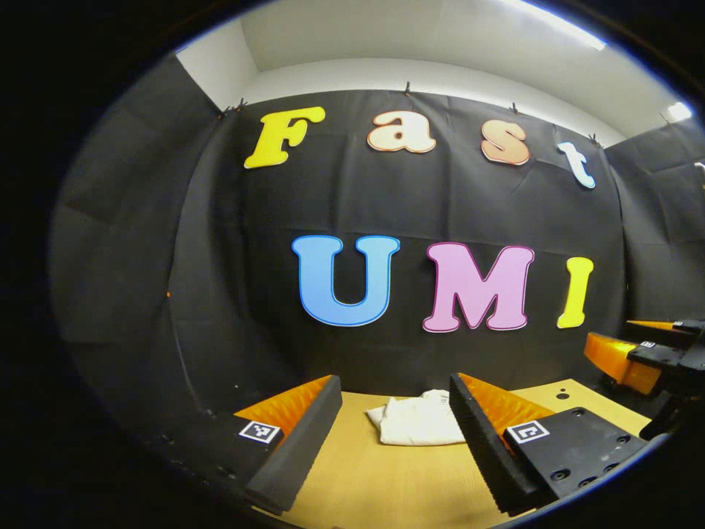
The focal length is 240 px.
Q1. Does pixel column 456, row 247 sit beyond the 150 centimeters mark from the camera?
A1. No

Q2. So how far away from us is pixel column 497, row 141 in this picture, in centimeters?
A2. Approximately 64.6 centimeters

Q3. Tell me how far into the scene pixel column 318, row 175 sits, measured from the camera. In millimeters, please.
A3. Approximately 793 millimeters

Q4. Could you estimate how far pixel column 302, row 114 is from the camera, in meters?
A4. Approximately 0.815 meters

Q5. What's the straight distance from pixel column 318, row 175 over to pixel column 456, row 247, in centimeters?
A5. Approximately 55.6 centimeters

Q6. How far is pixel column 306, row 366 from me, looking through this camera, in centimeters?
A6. Approximately 79.1 centimeters

